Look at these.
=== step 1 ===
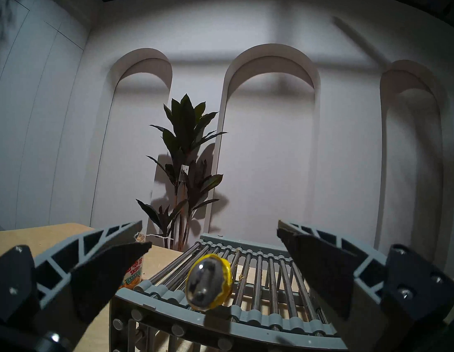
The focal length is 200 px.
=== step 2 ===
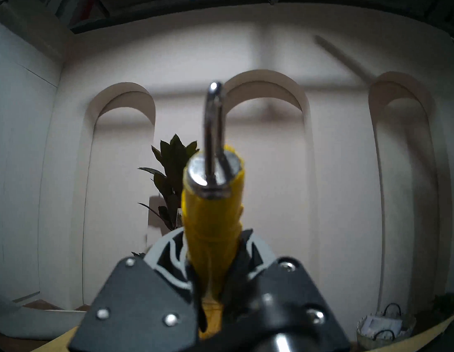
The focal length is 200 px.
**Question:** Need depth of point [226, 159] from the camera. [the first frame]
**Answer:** It's roughly 1.82m from the lens.

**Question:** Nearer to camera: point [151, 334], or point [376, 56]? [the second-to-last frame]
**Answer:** Closer: point [151, 334]

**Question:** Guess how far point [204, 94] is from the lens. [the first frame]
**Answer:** It's 1.69m away.

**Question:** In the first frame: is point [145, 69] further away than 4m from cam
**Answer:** No.

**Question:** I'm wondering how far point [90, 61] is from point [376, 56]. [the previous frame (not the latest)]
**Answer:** Somewhere around 2.85m.

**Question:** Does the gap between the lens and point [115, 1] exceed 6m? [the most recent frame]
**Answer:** No.

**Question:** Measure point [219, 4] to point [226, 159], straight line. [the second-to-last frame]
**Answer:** My estimate is 1.55m.

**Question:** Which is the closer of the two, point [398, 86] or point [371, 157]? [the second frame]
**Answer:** Point [371, 157] is closest.

